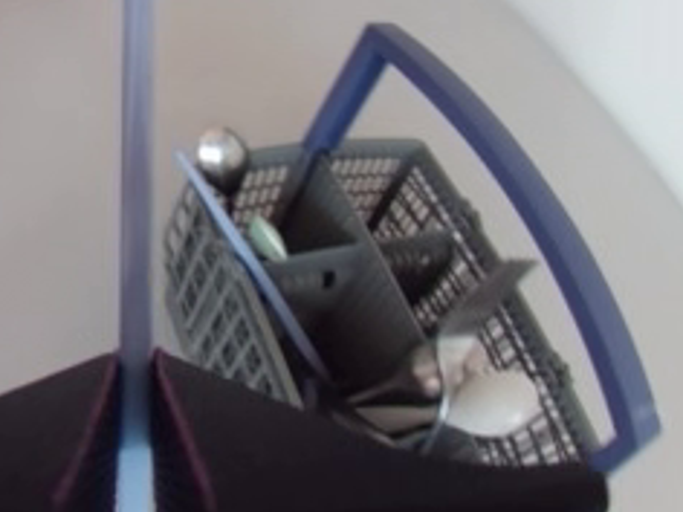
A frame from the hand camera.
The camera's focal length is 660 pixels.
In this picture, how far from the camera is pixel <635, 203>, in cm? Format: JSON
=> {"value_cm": 68.7}
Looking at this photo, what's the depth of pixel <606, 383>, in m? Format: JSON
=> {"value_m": 0.211}
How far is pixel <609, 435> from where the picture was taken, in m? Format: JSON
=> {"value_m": 0.480}
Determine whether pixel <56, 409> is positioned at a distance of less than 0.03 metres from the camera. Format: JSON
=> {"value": false}
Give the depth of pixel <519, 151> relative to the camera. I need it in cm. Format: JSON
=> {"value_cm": 24.7}
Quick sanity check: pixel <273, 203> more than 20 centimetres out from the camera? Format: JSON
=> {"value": true}
